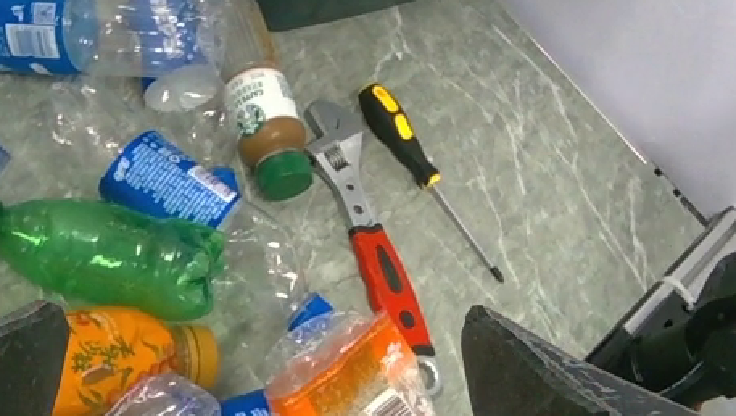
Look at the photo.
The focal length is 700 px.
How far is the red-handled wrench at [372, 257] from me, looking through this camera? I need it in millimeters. 523 mm
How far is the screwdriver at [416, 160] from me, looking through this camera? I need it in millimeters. 597 mm
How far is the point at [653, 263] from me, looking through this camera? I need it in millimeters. 695 mm
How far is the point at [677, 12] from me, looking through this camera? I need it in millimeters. 760 mm
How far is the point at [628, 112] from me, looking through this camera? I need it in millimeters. 836 mm
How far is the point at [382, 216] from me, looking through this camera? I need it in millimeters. 568 mm
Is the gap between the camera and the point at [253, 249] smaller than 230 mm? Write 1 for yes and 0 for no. 0
